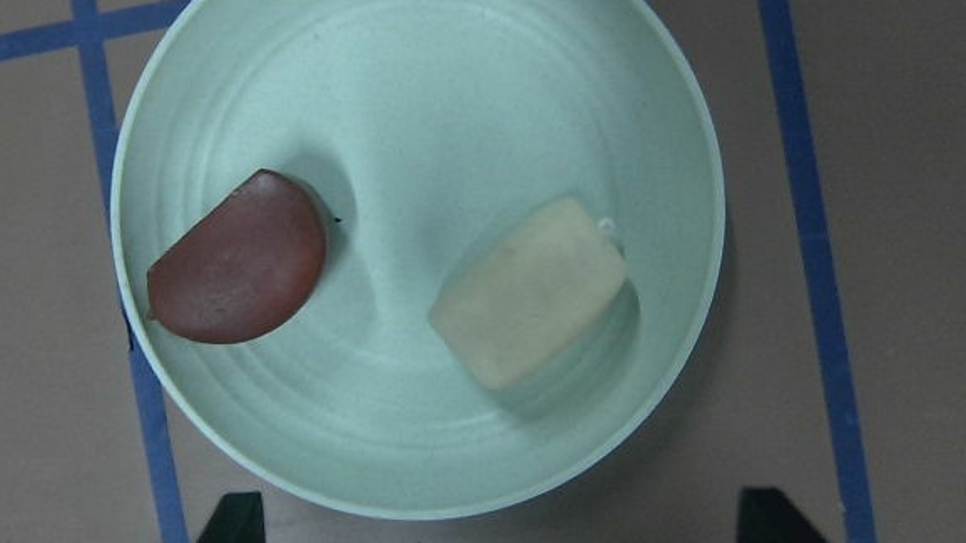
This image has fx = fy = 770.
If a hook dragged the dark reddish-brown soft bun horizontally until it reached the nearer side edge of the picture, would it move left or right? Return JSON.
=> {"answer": "left"}
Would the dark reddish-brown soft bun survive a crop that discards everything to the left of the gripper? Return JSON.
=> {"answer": "no"}
